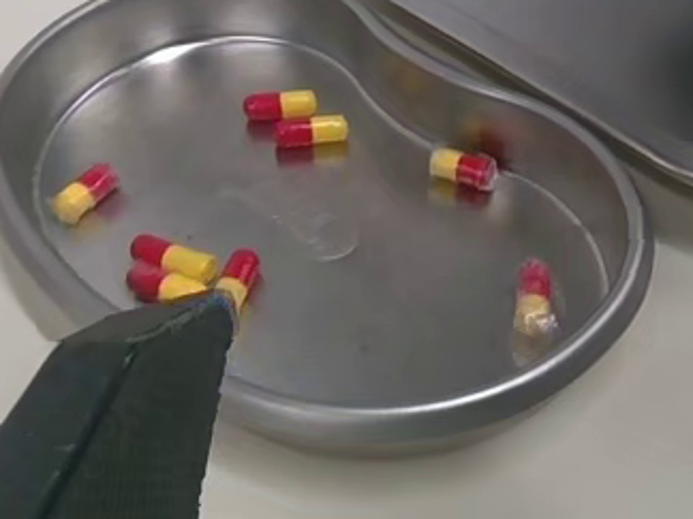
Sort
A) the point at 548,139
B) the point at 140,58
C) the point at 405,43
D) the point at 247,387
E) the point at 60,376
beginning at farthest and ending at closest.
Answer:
the point at 140,58, the point at 405,43, the point at 548,139, the point at 247,387, the point at 60,376

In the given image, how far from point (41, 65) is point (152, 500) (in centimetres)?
18.7

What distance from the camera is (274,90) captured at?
0.25 meters

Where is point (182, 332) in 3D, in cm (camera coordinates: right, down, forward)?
(-1.7, 0.8, 9.0)

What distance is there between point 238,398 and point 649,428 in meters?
0.08

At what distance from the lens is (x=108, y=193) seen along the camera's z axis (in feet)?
0.74

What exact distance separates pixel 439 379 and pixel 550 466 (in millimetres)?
31

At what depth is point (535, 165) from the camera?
0.21m

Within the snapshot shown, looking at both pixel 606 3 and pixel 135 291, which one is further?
pixel 606 3

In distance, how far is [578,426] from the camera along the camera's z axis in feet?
0.55

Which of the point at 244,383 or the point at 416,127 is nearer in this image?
the point at 244,383

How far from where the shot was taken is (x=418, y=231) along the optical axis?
0.21m

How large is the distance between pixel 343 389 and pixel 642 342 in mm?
66

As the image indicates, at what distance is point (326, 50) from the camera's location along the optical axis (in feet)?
0.84

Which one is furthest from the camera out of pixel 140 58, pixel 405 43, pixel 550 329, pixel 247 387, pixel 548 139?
pixel 140 58

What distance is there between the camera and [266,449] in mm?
171

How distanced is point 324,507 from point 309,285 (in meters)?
0.06

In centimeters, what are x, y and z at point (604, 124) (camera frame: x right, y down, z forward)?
(6.4, -3.3, 20.3)

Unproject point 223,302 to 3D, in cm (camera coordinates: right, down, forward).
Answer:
(-1.4, 0.5, 10.3)

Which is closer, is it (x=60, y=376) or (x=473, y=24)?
(x=60, y=376)

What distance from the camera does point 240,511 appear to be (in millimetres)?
161

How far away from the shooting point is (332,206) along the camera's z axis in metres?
0.22

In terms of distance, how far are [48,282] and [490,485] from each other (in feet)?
0.33
